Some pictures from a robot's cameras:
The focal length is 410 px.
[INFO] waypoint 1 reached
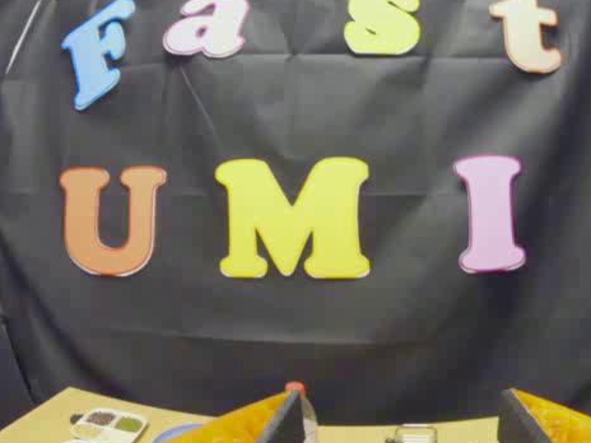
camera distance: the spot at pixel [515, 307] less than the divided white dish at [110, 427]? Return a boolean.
False

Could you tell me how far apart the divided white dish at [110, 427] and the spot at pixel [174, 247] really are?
52.0 cm

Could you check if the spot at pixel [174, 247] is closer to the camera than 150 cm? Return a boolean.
True

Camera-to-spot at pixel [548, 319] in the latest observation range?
83.5 cm

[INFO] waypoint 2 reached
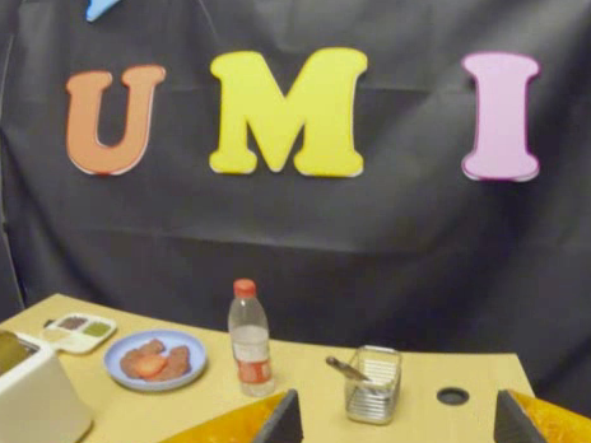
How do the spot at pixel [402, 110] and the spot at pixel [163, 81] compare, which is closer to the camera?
The spot at pixel [402, 110]

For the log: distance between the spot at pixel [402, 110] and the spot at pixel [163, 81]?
58.1 cm

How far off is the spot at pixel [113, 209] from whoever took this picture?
98.6 cm

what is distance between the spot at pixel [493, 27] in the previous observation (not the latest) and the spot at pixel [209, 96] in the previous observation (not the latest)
76.1 cm

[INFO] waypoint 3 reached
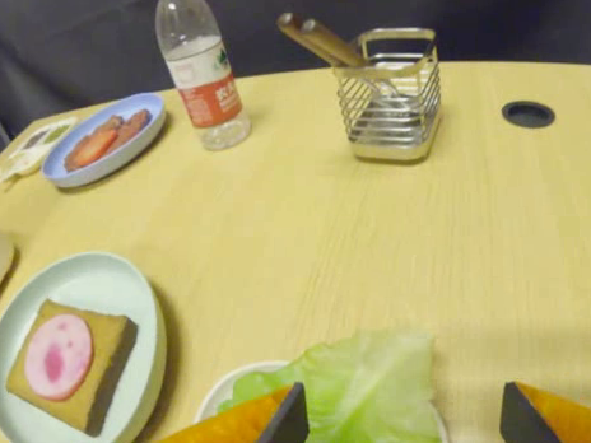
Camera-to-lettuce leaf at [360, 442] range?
16.5 cm

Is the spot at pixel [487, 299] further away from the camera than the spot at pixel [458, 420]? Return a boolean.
True

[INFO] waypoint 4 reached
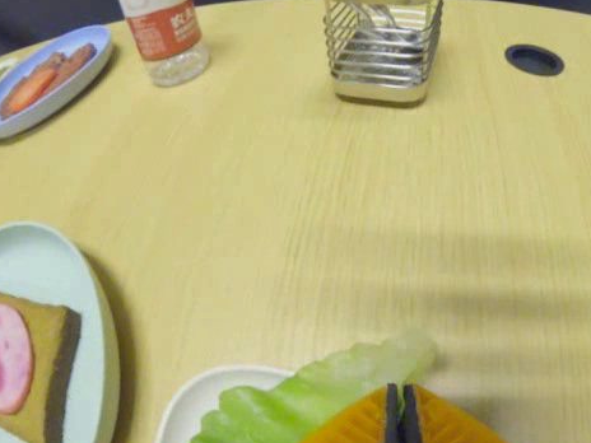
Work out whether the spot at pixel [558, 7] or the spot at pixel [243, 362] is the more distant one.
The spot at pixel [558, 7]

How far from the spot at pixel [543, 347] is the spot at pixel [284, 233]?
15.7 cm

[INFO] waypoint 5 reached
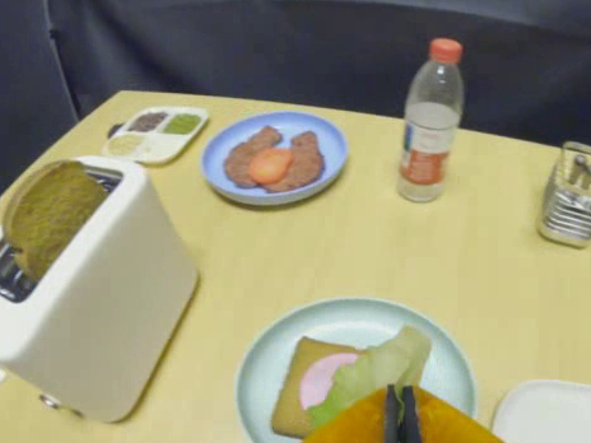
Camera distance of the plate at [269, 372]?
34.2 cm

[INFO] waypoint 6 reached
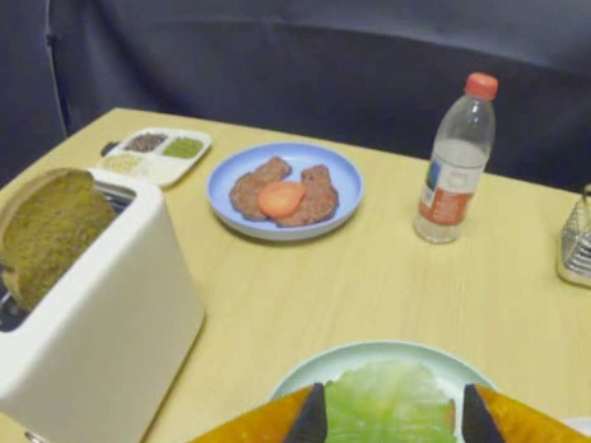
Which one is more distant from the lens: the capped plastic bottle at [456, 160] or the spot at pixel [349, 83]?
The spot at pixel [349, 83]

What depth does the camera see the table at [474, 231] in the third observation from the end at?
21.5 cm

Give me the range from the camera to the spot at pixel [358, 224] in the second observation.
87.0 cm

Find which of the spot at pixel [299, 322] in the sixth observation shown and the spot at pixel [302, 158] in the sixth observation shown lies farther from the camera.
The spot at pixel [302, 158] in the sixth observation shown

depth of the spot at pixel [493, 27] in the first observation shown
86.9 cm

